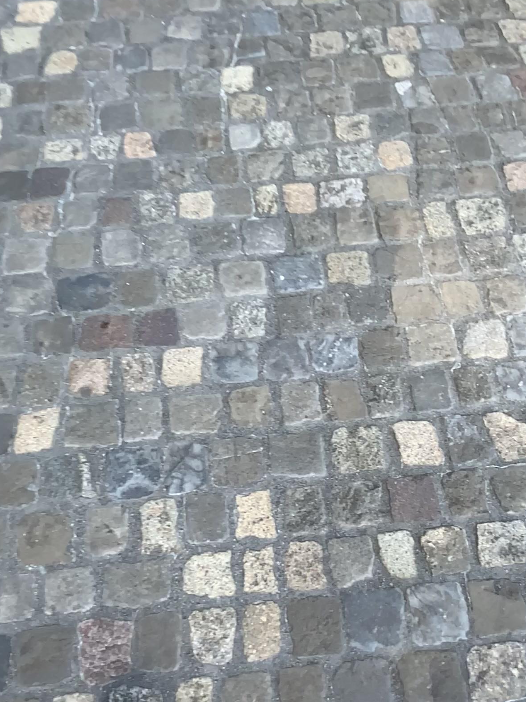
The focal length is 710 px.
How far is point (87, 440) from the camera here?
138cm

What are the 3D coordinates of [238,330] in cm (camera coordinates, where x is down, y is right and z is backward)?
(-4, -5, -150)

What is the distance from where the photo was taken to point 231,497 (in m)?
1.31

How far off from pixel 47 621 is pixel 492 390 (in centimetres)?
94

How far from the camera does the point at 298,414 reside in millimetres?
1396

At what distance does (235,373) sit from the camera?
4.74 feet

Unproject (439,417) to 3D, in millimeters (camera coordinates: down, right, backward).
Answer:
(131, 348, -1390)

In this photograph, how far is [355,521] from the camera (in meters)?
1.29

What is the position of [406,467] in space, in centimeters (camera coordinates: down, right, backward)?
(22, 27, -134)

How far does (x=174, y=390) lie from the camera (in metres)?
1.43

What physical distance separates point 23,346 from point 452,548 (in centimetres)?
94

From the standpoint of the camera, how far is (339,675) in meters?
1.15

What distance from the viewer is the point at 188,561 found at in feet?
4.13

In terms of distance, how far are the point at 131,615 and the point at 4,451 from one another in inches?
16.1

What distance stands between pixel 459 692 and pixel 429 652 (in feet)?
0.25

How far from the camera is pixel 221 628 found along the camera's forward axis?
1198 mm

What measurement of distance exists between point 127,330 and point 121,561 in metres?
0.48

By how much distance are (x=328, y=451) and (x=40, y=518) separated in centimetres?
55
